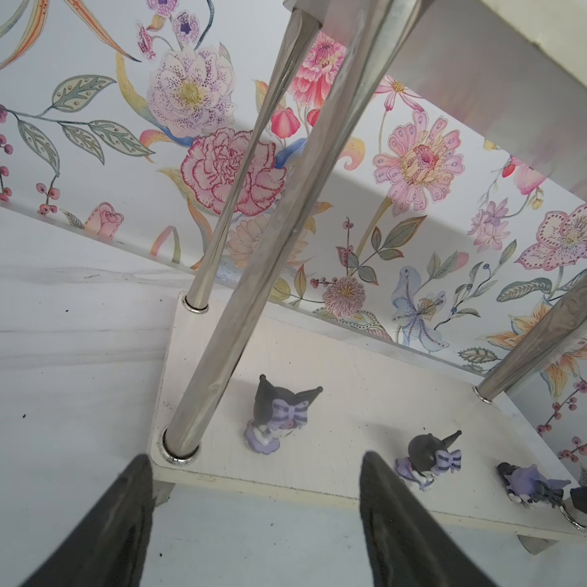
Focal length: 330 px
How do I reposition the tool tip sideways and up or down so it's aimed at the chrome leg at (388,23)? Tell me briefly.

0.047 metres to the right and 0.112 metres up, roughly.

How do I reposition the tool tip sideways and up or down so it's aimed at the black-and-purple figurine at (531,490)? Tell me briefly.

0.282 metres to the right and 0.237 metres down, roughly.

Looking down the gripper's axis, how far ahead of the tips is the black-and-purple figurine at (531,490)? Tell me briefly.

0.147 metres ahead.

Give the along-axis distance from the fingertip plane to the chrome leg at (388,23). Tell me briefly.

The chrome leg at (388,23) is 0.077 metres ahead.

